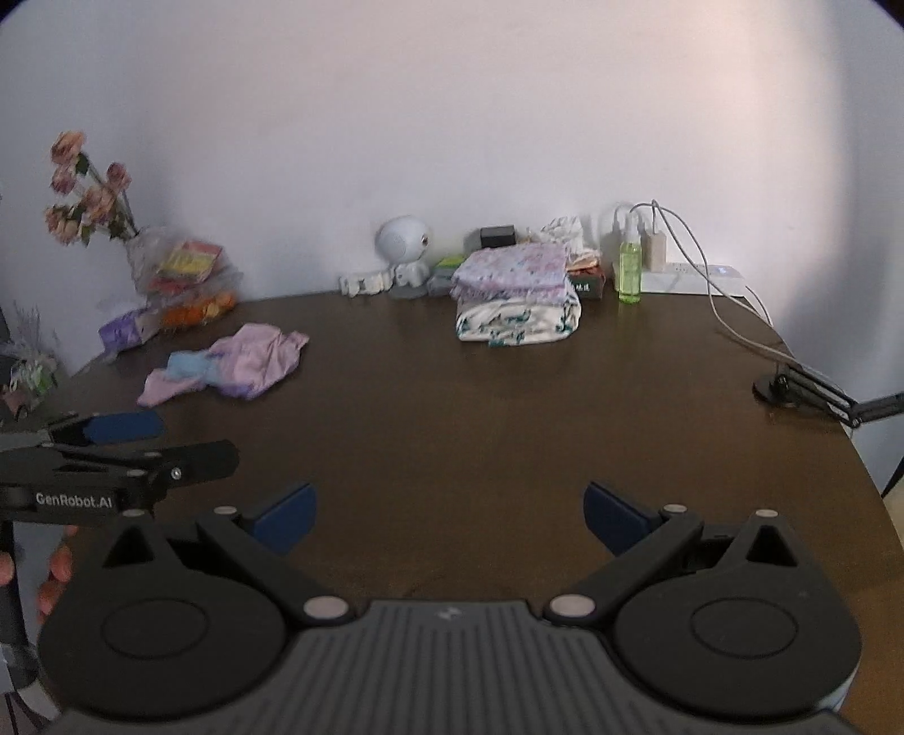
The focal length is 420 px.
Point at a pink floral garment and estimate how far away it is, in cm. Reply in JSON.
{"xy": [529, 271], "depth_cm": 48.0}
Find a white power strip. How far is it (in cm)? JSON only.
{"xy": [679, 276], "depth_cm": 57.0}
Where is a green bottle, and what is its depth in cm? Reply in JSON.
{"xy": [629, 251], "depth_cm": 54.0}
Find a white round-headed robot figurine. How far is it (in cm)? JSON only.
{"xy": [403, 238], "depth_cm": 66.5}
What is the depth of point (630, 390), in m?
0.396
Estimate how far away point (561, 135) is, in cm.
56.6
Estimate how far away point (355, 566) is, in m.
0.270
